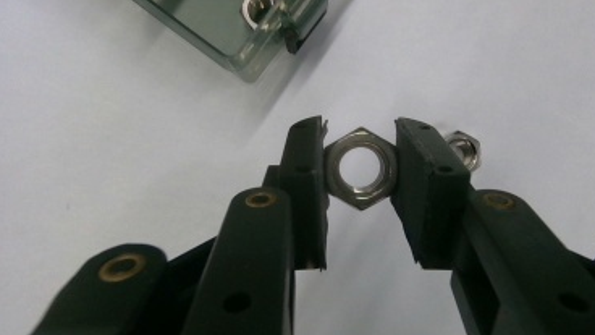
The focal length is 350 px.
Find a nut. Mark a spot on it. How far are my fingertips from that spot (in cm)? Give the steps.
Where the fingertips would meet: at (355, 166), depth ≈ 10.8 cm
Nut: at (464, 144), depth ≈ 16.7 cm
Ahead = object depth − fingertip depth = 16.7 − 10.8 = 5.9 cm
Right of the fingertips ≈ 5.5 cm
Down from the fingertips ≈ -1.3 cm
Distance = √(ahead² + right² + down²) = √(5.9² + 5.5² + (-1.3)²) = 8.2 cm
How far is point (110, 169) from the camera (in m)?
0.17
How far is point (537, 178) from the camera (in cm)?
18.0
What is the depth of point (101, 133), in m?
0.17
